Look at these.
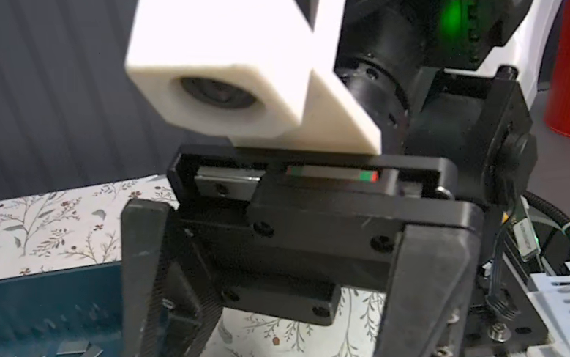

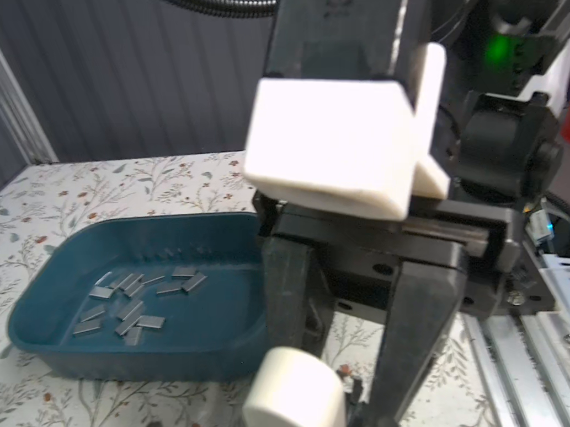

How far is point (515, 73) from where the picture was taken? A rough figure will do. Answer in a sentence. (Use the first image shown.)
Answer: It's 335 mm away.
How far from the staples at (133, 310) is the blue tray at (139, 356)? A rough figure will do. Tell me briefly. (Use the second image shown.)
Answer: 115 mm
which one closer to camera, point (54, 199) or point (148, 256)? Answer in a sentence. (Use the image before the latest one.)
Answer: Point (148, 256) sits closer.
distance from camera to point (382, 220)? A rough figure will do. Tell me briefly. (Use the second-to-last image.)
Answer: Estimated at 149 mm.
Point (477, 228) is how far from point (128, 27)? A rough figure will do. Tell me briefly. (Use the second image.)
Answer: 666 mm or so.
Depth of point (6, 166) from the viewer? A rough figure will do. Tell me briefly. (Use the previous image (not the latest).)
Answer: 709 mm, roughly.
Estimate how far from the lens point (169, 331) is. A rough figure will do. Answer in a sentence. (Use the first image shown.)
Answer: Point (169, 331) sits about 189 mm away.
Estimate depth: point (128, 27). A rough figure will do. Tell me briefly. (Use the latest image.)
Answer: 627 mm, roughly.
